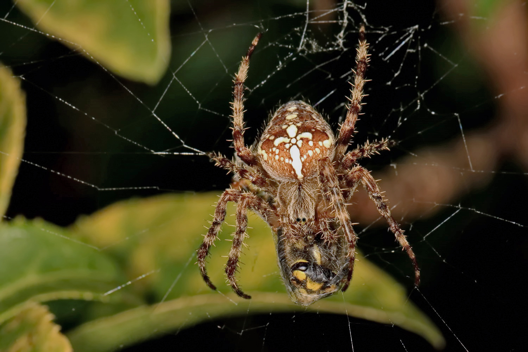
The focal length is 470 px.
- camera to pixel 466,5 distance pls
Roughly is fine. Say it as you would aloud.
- Five centimetres
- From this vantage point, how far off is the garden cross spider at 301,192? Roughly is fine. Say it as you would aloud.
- Six centimetres
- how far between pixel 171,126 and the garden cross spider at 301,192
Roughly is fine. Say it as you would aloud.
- Two centimetres
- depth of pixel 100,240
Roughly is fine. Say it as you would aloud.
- Five centimetres
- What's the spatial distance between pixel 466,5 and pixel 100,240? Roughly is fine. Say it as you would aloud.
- Five centimetres
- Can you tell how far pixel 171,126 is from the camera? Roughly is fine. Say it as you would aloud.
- Six centimetres
